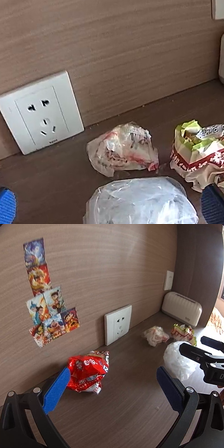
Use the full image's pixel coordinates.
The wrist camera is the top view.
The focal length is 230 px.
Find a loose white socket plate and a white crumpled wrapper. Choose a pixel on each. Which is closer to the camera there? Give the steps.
Loose white socket plate: at (39, 112), depth ≈ 25.3 cm
White crumpled wrapper: at (124, 147), depth ≈ 21.0 cm
Compare the depths: 21.0 < 25.3
Closer to the camera: white crumpled wrapper
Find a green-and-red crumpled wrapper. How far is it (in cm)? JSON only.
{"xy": [217, 157], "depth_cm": 15.8}
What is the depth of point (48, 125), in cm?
26.8
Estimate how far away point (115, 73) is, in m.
0.274
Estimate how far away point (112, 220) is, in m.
0.146
